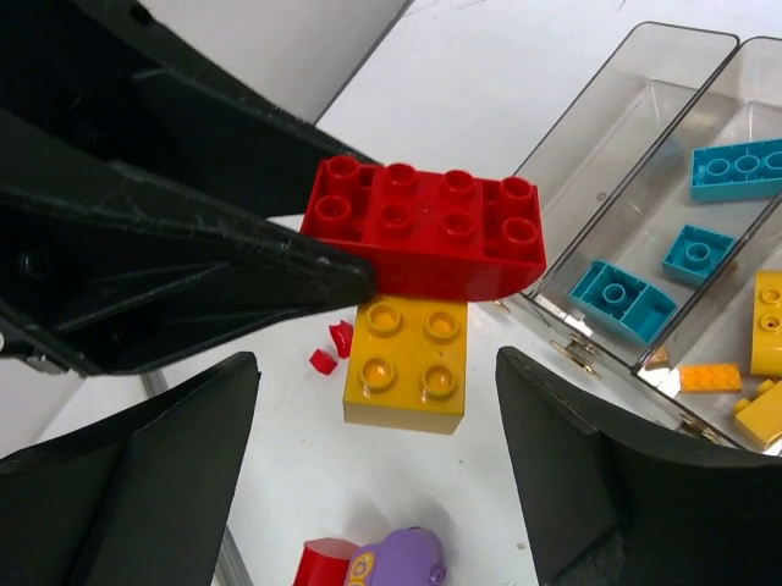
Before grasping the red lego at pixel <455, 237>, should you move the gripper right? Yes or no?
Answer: yes
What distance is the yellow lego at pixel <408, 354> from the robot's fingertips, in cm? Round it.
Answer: roughly 2 cm
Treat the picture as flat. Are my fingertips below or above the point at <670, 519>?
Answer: above
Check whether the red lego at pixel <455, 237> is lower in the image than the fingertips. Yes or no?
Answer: no
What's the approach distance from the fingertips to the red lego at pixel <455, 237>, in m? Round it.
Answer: roughly 0.01 m
